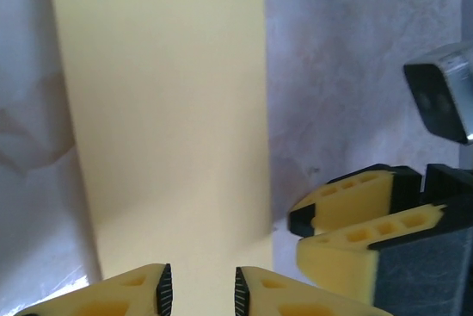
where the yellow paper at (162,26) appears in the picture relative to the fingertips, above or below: Above
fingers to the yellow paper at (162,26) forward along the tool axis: 3 in
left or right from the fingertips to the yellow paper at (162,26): Left
